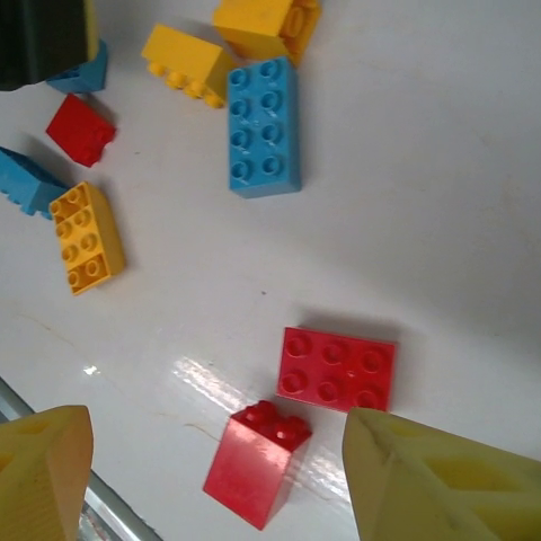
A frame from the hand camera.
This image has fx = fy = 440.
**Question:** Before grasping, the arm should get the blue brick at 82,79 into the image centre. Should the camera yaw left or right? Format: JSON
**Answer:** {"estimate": "left"}

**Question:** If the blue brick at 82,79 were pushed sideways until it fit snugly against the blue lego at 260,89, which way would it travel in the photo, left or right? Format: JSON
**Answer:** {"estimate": "right"}

